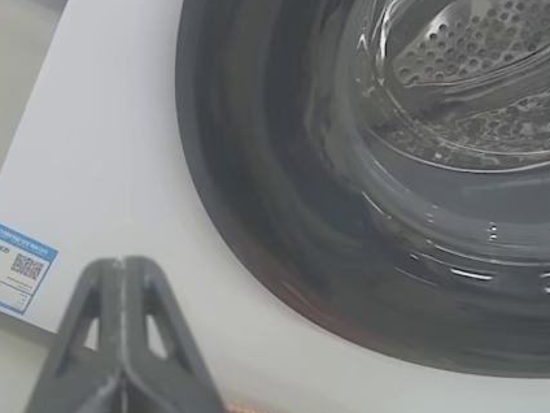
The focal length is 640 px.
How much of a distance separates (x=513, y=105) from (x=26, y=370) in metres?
0.480

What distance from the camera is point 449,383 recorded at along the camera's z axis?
63.2 cm

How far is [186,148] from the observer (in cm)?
43.5

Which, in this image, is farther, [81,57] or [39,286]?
[39,286]

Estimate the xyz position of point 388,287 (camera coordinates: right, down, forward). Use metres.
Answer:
(0.083, 0.061, 0.500)

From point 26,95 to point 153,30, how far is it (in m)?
0.569

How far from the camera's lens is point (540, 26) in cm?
45.1

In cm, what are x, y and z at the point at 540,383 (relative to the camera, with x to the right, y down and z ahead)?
(23.5, 16.1, 62.4)

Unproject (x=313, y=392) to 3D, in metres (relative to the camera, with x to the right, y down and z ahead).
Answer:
(0.037, 0.187, 0.650)

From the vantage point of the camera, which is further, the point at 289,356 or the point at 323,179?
the point at 289,356

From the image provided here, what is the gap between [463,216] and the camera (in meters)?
0.503

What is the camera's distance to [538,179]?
1.609 feet

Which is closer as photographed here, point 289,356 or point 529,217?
point 529,217

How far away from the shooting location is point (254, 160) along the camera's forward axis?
0.439 meters

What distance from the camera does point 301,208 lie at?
1.527ft

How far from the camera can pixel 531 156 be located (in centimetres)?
49.0

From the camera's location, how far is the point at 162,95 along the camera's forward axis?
0.438 metres

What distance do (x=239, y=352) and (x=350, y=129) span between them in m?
0.258

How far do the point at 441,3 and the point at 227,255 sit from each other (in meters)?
0.242

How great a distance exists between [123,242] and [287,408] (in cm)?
26.9

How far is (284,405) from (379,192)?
0.934ft
